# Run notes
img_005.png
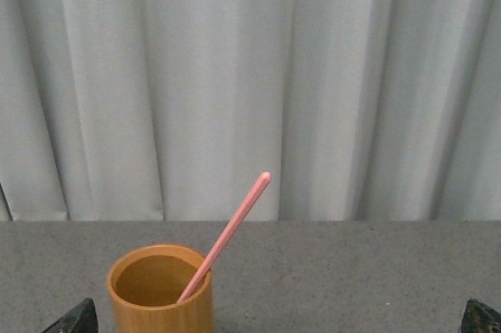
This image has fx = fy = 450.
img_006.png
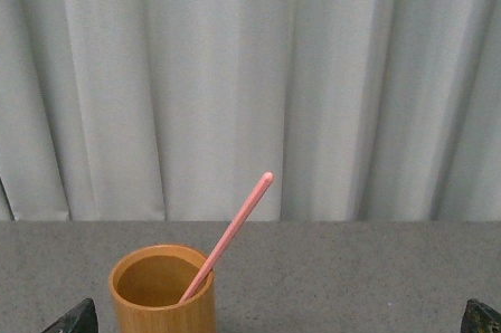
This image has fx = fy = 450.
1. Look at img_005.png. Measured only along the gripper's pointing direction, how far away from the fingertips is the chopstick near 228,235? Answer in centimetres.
20.3
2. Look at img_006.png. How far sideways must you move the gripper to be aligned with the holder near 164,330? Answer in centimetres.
5.9 to the left
